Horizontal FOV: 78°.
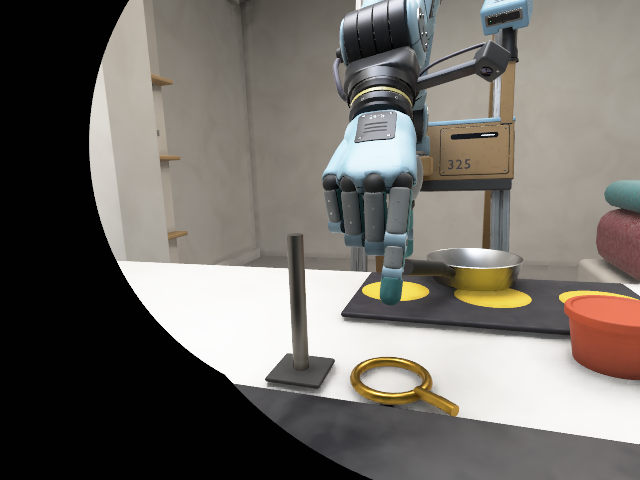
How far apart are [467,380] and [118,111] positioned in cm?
187.9

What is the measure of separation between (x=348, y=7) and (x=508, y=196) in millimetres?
3403

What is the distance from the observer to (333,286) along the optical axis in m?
0.70

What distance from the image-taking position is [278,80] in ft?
13.57

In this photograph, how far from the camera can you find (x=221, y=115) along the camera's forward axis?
12.547 feet

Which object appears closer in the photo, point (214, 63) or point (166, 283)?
point (166, 283)

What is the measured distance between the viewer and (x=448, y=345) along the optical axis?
1.488ft

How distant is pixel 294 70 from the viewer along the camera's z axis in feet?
13.34

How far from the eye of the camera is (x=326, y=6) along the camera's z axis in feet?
12.65

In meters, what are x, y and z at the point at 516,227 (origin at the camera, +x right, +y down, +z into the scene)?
(1.830, -0.116, 3.679)

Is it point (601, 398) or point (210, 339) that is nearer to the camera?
point (601, 398)

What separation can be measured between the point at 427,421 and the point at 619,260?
2350 mm

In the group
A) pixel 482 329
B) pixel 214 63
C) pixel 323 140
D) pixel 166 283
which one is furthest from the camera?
pixel 323 140

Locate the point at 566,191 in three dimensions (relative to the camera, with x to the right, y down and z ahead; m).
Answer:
(2.186, -0.430, 3.502)

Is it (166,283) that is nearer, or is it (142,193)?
(166,283)

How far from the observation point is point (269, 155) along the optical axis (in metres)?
4.32

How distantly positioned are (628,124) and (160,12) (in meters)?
3.86

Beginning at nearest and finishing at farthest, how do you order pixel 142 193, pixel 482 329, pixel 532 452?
pixel 532 452
pixel 482 329
pixel 142 193

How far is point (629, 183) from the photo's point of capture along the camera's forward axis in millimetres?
2149

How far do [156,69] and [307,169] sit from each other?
6.151ft

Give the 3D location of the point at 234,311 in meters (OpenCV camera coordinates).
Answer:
(-0.128, 0.107, 0.592)

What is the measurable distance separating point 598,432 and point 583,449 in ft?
0.21

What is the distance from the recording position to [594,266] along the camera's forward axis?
7.754 feet
